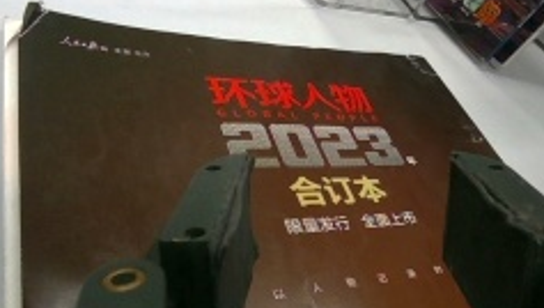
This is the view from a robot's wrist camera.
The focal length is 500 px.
1. The magazine at pixel (169, 131) further away than point (494, 185)?
Yes.
2. Point (409, 242) further away than point (499, 19)?
No.
3. Point (490, 83) further away than point (428, 141)?
Yes.
